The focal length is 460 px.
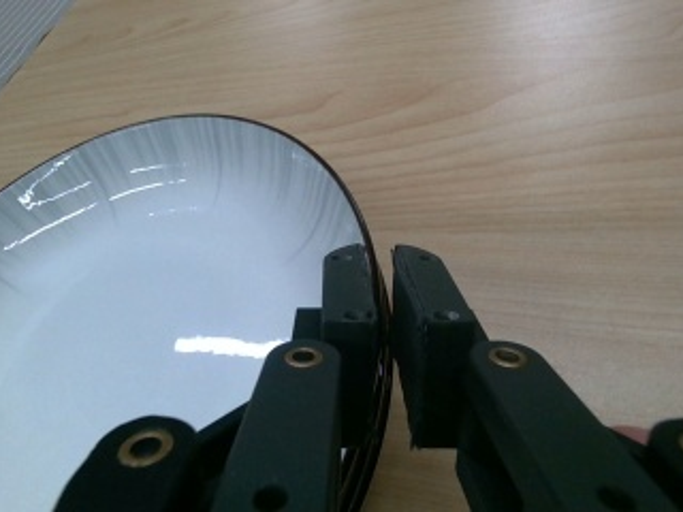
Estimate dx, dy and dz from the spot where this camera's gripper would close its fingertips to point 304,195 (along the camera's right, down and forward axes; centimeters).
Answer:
(-2.1, -2.8, 3.7)

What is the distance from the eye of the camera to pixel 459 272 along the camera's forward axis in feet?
0.530

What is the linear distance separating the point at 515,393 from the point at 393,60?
205 millimetres

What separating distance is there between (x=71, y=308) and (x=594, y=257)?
0.189 m

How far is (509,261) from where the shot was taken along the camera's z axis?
6.23 inches

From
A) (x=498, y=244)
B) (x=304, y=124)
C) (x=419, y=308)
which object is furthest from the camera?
(x=304, y=124)

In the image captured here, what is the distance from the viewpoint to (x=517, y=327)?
0.146 meters

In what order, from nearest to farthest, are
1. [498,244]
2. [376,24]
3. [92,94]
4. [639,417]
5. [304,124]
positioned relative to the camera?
[639,417] < [498,244] < [304,124] < [376,24] < [92,94]

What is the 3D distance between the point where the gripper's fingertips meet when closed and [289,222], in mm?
57

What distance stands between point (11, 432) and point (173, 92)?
0.197 metres

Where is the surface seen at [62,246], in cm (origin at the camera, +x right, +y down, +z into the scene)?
(-10.9, -0.4, 18.0)

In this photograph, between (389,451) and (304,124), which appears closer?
(389,451)

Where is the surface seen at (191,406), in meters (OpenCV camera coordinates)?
(-0.047, 0.048, 0.146)

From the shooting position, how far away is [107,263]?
181mm

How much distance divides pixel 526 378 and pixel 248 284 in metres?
0.114

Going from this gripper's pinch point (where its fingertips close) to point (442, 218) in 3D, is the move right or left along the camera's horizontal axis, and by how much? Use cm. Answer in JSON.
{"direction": "right", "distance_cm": 3.0}

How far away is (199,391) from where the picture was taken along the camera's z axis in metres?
0.148

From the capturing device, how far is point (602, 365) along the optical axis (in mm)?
133

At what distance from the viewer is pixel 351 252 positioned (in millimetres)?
99

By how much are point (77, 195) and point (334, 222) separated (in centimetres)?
10.9

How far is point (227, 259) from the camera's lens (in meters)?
0.170

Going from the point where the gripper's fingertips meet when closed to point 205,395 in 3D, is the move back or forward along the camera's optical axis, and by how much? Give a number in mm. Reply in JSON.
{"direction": "forward", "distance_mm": 34}

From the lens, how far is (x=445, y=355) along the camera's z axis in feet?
0.246

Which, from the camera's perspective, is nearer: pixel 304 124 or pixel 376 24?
pixel 304 124

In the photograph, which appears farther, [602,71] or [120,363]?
[602,71]

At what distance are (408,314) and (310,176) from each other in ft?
0.245

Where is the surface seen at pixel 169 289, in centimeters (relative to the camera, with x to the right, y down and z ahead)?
(-6.4, 1.2, 17.2)
